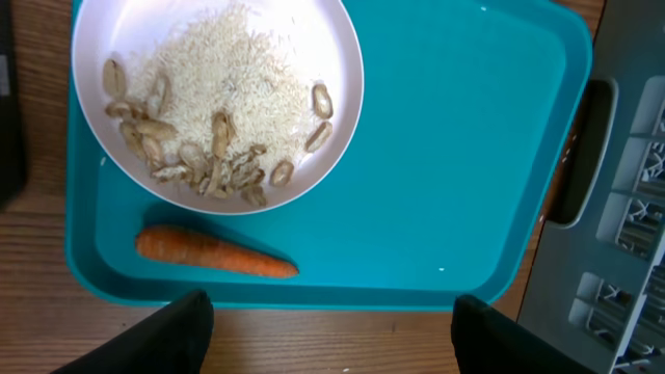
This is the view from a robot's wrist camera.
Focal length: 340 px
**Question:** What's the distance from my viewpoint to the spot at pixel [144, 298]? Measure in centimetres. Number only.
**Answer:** 25.8

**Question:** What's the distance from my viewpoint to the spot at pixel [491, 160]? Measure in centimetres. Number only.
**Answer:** 33.1

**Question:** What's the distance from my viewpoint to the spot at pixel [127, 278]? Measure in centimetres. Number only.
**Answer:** 26.2

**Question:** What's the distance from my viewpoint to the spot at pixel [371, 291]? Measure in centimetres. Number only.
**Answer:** 33.4

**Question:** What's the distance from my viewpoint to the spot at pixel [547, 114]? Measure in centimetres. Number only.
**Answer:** 33.4

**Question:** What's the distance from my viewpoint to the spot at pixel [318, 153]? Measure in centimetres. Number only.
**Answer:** 26.8

